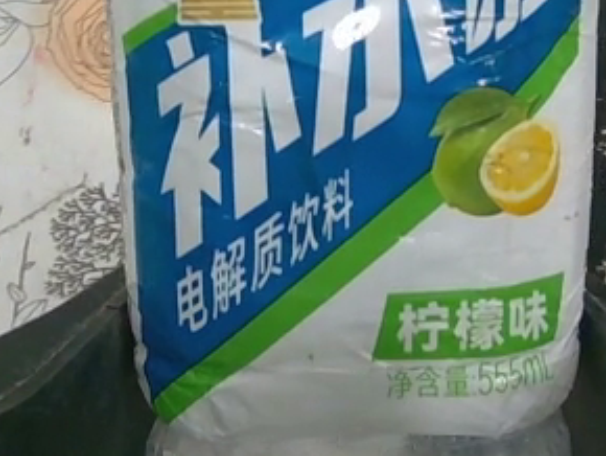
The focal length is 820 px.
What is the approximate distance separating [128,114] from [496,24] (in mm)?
44

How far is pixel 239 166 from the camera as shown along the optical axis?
0.094 meters

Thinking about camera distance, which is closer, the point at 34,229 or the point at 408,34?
the point at 408,34

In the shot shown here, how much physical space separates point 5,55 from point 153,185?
15.5 cm

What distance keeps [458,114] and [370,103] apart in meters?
0.010

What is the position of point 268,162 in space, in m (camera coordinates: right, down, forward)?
(-0.004, -0.008, 0.093)

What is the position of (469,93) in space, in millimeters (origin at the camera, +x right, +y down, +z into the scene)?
(19, -15, 91)

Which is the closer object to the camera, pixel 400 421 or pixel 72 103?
pixel 400 421

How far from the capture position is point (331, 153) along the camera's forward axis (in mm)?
93

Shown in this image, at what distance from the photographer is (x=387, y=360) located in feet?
0.323

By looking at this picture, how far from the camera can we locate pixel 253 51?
0.090 metres

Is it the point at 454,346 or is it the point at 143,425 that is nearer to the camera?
the point at 454,346

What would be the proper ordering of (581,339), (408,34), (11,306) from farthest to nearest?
(11,306), (581,339), (408,34)

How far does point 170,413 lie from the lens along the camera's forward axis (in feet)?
0.345

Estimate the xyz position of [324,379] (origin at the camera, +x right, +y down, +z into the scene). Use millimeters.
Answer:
(3, 18, 99)

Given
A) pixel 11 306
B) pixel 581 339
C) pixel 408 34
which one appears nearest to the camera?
pixel 408 34

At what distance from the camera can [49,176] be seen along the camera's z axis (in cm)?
23.4

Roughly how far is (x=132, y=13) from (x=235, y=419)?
1.95 inches

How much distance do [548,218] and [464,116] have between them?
17 mm

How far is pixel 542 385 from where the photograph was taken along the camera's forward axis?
0.102 meters

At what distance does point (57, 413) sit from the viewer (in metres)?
0.092

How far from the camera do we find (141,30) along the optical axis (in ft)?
0.307

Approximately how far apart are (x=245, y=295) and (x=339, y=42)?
0.031 meters
